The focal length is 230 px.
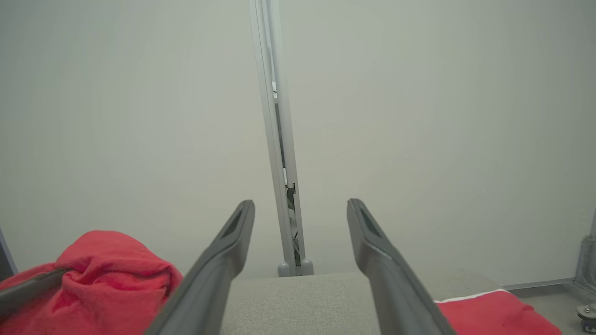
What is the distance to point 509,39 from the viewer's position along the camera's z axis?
59.5cm

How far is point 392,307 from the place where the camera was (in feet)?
0.20

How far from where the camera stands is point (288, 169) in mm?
699

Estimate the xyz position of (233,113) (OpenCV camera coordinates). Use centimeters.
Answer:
(-18.4, -15.2, 66.4)

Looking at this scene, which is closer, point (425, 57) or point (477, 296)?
point (477, 296)

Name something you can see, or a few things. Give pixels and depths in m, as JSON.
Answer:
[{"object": "folded cloth", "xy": [488, 317], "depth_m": 0.251}, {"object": "grey upright pole", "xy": [280, 139], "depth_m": 0.691}, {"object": "garment", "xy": [107, 264], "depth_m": 0.180}]

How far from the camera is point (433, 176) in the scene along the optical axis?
0.67 meters

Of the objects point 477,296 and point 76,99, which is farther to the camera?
point 76,99

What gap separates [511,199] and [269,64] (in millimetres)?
819

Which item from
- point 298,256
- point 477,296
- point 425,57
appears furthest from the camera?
point 298,256

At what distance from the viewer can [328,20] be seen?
621 mm

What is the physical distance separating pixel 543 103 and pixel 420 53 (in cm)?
38.0

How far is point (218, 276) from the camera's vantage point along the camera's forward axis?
2.81 inches

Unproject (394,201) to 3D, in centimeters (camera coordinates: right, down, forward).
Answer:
(29.7, 10.8, 69.6)

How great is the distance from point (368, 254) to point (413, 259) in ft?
2.55

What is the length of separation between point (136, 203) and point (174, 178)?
14.6cm

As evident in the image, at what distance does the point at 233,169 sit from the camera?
0.69 m

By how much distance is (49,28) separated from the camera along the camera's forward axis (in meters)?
0.60
